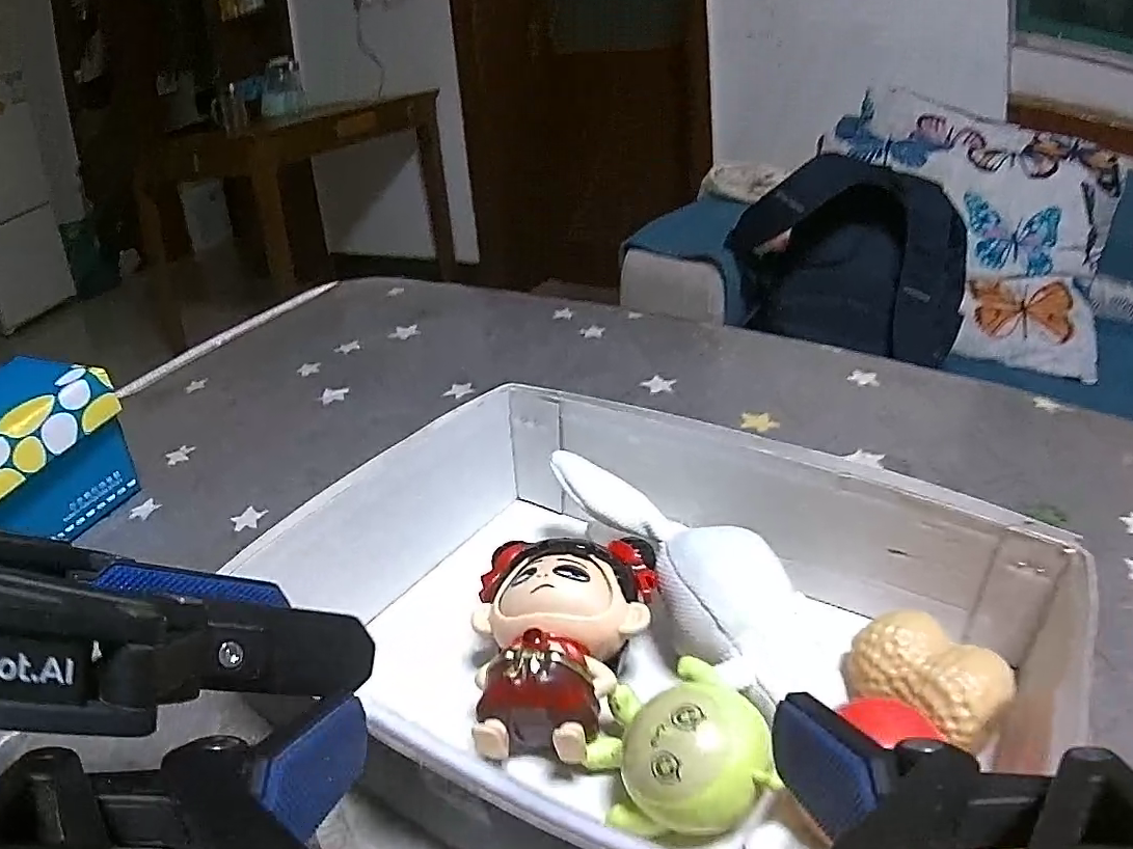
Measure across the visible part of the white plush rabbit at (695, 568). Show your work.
Actual span ≈ 4.1 cm
Edge pixels: (660, 594), (750, 530)
Span in the image = √((750 - 660)² + (594 - 530)²) = 110 px
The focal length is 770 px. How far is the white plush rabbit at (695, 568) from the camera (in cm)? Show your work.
Depth = focal length × actual span / span in the image = 770 × 4.1 / 110 = 28.7 cm
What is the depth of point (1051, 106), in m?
1.508
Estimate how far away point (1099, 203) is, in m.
1.189
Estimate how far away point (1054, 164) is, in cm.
120.0
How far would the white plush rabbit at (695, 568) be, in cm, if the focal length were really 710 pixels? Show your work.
Depth = focal length × actual span / span in the image = 710 × 4.1 / 110 = 26.5 cm
